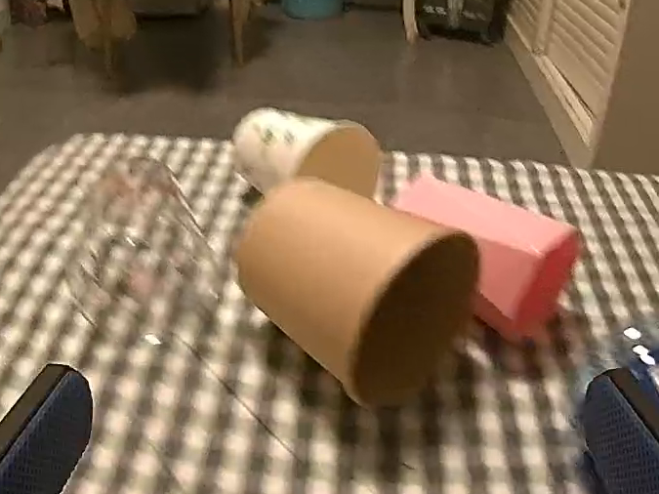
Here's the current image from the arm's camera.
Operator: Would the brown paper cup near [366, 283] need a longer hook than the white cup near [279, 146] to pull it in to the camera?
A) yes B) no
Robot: B)
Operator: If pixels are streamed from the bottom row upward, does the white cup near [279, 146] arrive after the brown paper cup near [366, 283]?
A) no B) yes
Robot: B)
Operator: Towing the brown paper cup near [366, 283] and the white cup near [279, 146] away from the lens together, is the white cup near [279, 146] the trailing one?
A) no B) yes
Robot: A)
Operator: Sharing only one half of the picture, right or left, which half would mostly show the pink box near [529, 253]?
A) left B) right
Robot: B)
